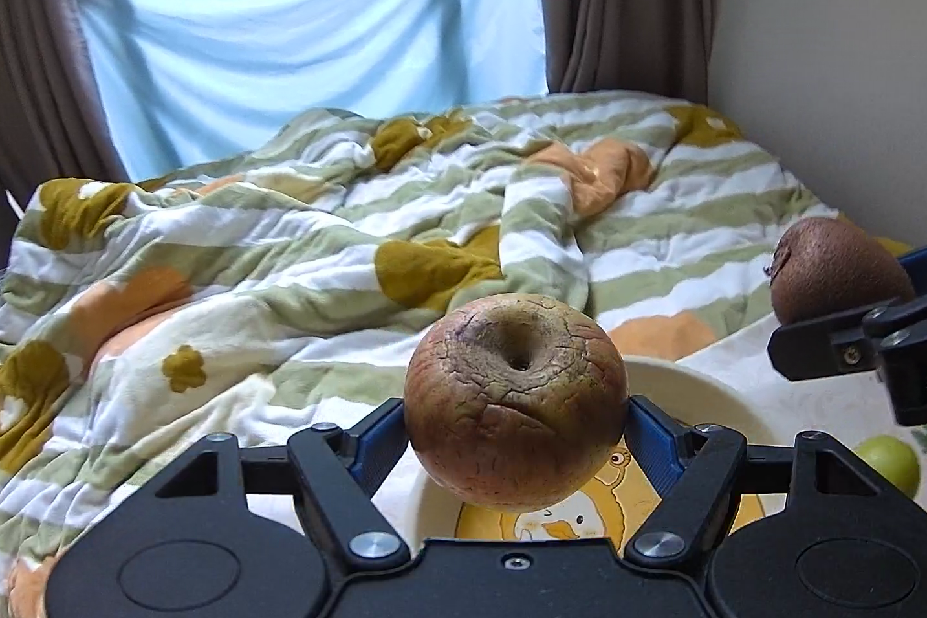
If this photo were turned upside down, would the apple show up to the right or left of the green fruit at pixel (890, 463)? right
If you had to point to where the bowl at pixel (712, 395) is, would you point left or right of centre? right
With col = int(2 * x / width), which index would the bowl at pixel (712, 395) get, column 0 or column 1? column 1
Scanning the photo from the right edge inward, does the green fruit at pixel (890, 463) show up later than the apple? no
